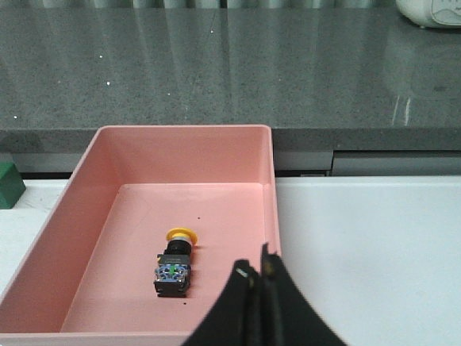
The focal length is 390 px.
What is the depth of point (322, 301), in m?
0.443
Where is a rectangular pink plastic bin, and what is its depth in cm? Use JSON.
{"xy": [83, 317], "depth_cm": 42.3}
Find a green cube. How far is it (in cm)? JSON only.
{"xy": [13, 186], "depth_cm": 56.7}
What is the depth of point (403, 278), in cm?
46.6
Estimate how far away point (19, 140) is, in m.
0.567
